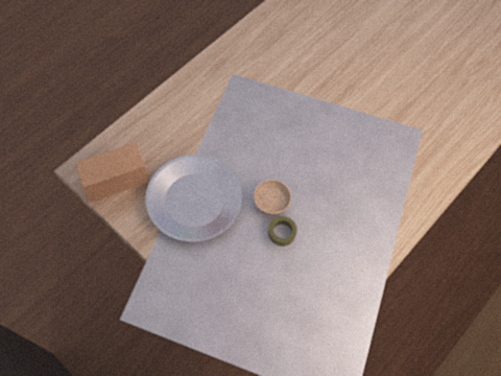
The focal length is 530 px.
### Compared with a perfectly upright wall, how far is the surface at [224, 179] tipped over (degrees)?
64

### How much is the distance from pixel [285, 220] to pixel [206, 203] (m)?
0.141

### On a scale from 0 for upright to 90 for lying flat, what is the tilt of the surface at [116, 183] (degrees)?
0

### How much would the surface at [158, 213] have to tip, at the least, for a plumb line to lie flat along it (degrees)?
64

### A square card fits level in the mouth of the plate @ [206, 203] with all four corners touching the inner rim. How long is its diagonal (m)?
0.160

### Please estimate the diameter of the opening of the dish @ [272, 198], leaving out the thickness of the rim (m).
0.061

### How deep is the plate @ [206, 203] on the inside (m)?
0.015

